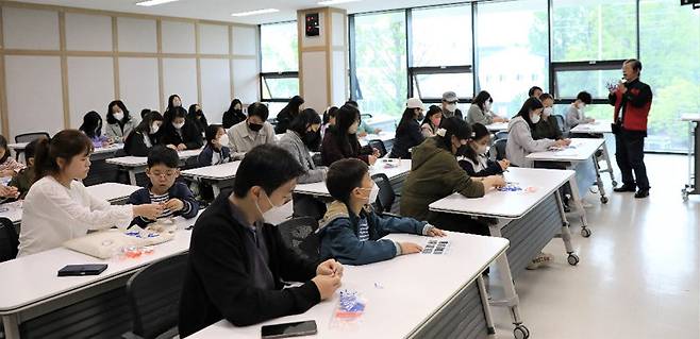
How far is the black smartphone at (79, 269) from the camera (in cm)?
263.7
